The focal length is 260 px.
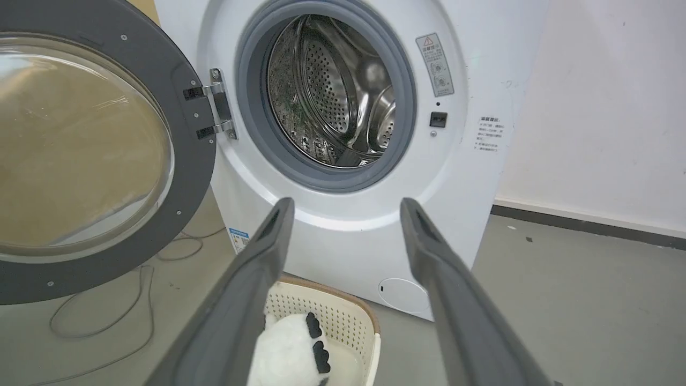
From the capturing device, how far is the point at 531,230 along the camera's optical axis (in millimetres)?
869

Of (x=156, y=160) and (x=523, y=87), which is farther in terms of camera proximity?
(x=156, y=160)

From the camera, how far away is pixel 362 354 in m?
0.52

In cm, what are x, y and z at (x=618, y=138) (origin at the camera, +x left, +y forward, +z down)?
(-76.5, 68.6, -14.8)

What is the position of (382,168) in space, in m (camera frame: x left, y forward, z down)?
(-0.071, 0.459, -0.040)

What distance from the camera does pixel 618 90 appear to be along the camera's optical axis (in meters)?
0.64

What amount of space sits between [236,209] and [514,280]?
2.534 feet

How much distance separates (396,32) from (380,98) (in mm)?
431

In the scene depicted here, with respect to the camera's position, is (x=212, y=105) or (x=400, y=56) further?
(x=212, y=105)

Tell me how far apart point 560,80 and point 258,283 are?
3.000ft

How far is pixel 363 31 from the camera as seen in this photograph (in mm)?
358

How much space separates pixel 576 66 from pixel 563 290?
589mm

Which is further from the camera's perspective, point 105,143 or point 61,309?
point 61,309

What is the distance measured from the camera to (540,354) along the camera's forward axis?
0.53 metres

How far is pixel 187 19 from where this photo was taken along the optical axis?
1.455 ft

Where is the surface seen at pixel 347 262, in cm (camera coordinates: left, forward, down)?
(-1.1, 60.2, 16.5)

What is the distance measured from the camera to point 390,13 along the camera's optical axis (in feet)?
1.11

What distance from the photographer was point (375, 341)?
0.43m

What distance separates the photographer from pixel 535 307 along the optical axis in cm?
63.8

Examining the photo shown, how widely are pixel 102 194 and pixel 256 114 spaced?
0.945 ft

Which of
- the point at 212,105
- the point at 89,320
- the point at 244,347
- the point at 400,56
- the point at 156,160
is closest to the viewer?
the point at 244,347

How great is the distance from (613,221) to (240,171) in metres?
1.11

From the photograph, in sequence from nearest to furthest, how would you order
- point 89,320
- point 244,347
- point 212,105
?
point 244,347 < point 212,105 < point 89,320
